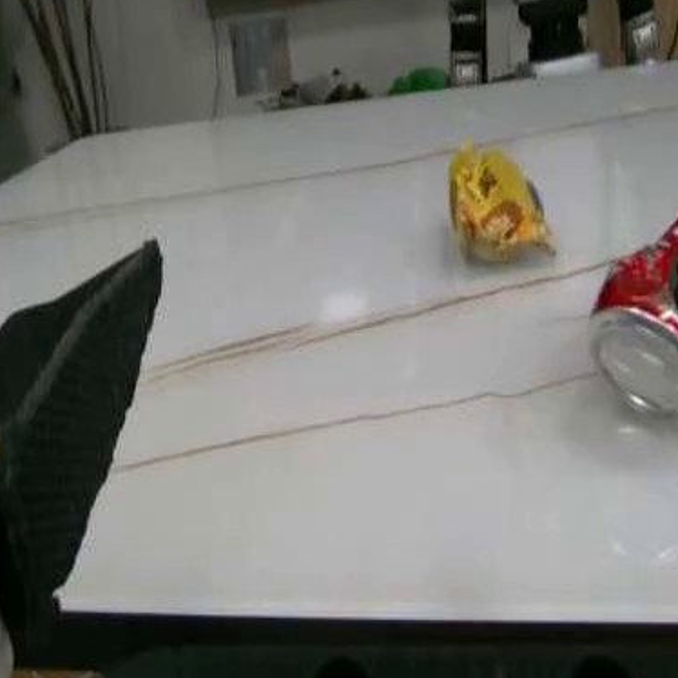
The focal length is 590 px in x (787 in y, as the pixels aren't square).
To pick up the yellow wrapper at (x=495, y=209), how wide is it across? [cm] 6.3 cm
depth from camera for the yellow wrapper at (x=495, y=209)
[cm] 43.3 cm
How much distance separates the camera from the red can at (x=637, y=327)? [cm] 26.0 cm
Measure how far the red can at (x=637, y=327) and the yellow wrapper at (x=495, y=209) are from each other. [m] 0.181 m
